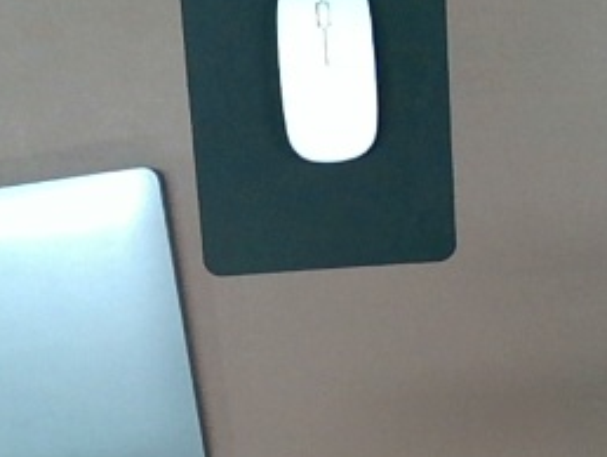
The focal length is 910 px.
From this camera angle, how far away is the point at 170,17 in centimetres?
59.5

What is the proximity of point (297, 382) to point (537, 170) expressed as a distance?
208 mm

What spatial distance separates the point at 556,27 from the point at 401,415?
0.876 ft

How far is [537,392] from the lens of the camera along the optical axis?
0.602 m

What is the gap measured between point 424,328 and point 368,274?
5.2cm

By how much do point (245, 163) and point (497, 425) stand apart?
241 millimetres

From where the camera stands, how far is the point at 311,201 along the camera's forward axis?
1.962 ft

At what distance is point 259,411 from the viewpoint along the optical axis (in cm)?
60.8

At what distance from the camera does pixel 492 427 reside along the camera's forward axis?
60.4 cm

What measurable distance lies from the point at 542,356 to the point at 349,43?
23.7cm

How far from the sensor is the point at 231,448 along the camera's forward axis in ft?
1.999

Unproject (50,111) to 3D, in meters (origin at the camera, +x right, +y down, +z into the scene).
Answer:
(-0.160, -0.072, 0.600)

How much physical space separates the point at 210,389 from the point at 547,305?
0.231 meters

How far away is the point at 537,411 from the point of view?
0.602 metres

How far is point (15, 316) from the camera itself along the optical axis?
1.972 feet

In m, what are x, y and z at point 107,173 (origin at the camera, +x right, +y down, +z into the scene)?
(-0.124, -0.033, 0.594)

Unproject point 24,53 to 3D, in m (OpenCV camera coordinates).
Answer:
(-0.175, -0.108, 0.598)

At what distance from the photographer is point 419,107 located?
593 mm
